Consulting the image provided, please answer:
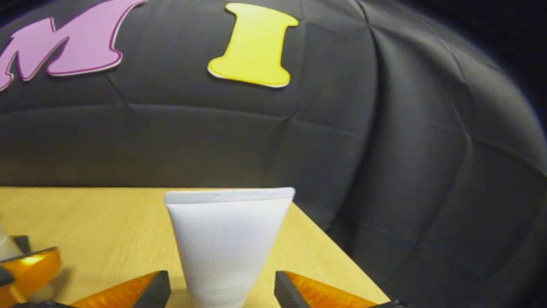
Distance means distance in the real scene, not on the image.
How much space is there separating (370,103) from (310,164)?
0.986 feet

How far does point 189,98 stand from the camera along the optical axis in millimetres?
371

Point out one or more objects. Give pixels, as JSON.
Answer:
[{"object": "white tube", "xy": [225, 252]}]

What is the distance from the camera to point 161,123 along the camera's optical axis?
0.37 meters

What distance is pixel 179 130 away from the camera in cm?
39.0

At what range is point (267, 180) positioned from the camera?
52.9 cm

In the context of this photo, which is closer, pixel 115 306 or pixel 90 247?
pixel 115 306

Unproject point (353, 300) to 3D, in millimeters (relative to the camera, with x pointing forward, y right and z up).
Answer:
(81, 52, -83)

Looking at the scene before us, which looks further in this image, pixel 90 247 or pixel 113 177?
pixel 113 177

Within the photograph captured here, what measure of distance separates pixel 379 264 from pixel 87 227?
803mm

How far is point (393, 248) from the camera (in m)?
0.51

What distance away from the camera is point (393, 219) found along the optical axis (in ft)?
1.76

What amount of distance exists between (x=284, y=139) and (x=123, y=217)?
0.39m

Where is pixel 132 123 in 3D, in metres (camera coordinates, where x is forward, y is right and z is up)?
(0.342, -0.266, 0.089)

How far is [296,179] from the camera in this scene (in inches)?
21.96

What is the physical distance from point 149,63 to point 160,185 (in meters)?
0.32

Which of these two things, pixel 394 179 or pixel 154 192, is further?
pixel 394 179

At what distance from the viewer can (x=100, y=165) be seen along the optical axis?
1.128 ft
